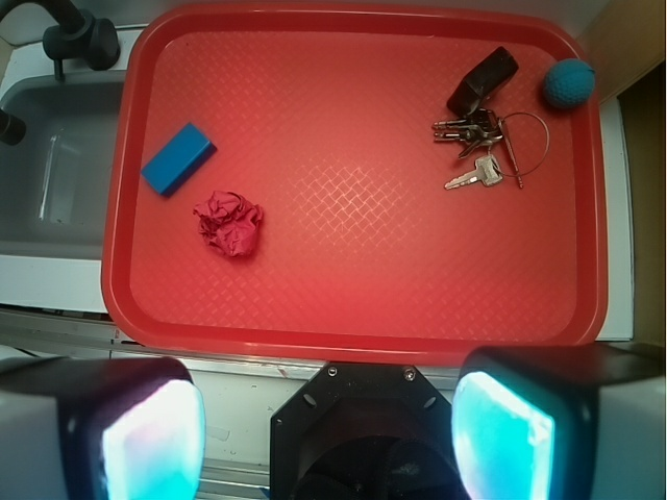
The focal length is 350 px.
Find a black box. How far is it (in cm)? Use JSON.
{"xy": [484, 80], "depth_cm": 25.7}
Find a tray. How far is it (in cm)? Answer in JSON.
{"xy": [354, 340], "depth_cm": 27.3}
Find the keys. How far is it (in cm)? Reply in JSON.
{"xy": [487, 172], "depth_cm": 28.3}
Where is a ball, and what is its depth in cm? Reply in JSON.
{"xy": [569, 84], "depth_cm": 26.2}
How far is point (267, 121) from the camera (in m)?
0.302
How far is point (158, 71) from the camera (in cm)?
31.0
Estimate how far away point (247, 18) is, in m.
0.303
